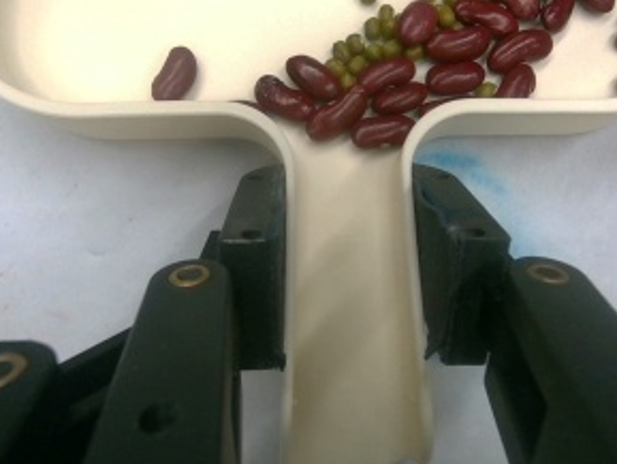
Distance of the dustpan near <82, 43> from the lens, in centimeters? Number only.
11.3
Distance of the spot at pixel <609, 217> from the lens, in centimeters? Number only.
11.0
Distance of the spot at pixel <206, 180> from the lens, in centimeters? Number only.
11.6
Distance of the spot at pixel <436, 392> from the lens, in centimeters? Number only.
9.9
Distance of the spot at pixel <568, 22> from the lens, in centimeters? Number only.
11.1
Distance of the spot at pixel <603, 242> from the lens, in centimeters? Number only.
10.9
